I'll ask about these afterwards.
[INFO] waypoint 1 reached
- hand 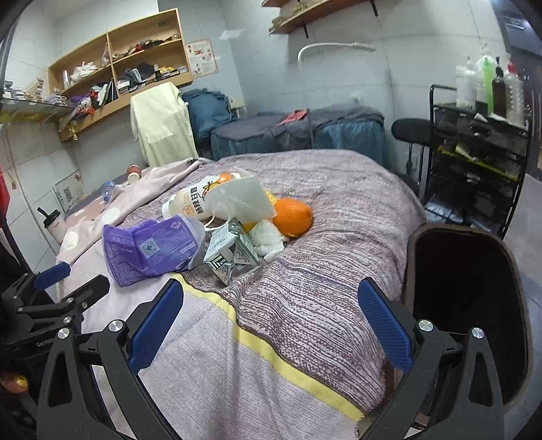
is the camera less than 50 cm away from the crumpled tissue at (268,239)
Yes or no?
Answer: Yes.
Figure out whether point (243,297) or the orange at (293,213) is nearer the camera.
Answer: point (243,297)
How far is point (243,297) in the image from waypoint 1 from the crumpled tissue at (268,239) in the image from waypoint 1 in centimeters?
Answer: 11.7
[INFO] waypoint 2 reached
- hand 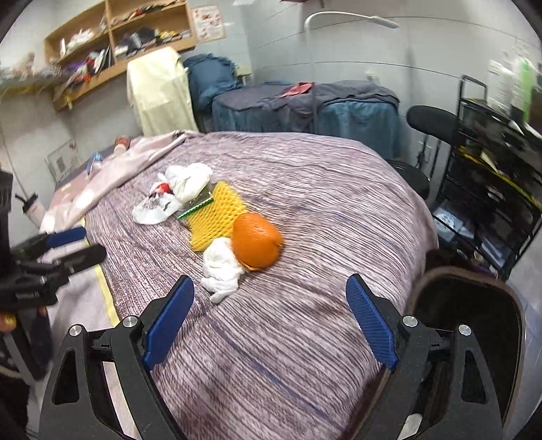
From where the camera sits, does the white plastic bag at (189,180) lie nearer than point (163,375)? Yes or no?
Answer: No.
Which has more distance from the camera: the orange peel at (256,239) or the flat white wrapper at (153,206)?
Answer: flat white wrapper
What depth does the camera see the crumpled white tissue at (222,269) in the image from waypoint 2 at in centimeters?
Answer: 21.8
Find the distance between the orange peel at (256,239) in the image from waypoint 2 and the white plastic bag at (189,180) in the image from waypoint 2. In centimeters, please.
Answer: 16.6
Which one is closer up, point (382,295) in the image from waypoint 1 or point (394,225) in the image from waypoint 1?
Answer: point (382,295) in the image from waypoint 1
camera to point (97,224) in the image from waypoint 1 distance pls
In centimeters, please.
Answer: 51.2
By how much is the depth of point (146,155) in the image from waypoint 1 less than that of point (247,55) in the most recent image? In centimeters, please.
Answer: 84.3
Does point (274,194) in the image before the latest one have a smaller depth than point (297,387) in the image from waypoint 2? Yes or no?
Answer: No.
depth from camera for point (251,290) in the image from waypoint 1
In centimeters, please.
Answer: 19.6
